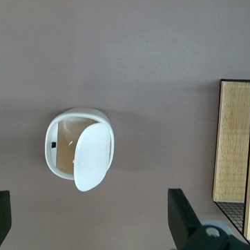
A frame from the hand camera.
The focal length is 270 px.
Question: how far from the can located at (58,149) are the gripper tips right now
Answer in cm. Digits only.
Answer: 37.2

